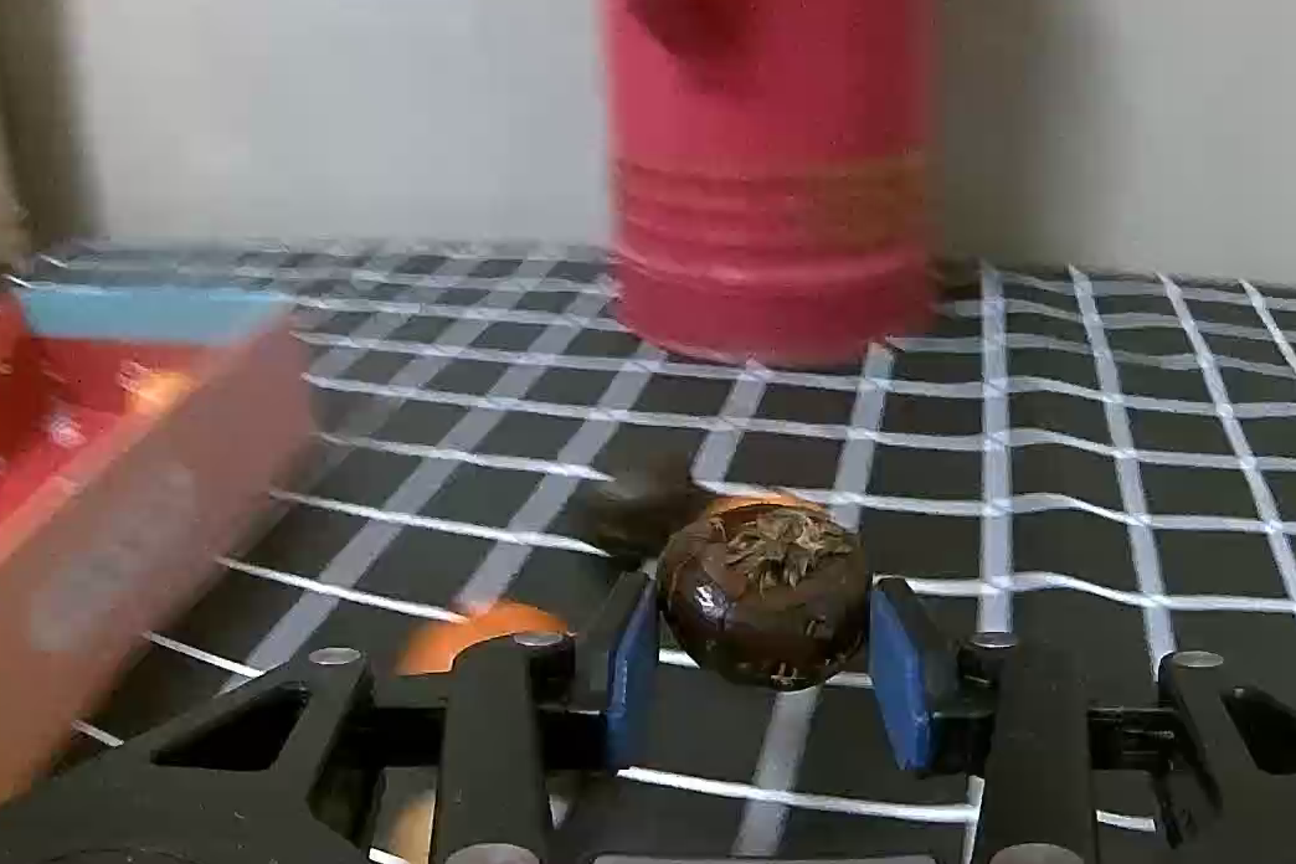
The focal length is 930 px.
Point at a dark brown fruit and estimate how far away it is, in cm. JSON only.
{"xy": [762, 585], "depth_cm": 12.3}
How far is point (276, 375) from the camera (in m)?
0.286
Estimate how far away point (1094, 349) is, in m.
0.370
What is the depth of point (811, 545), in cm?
12.8
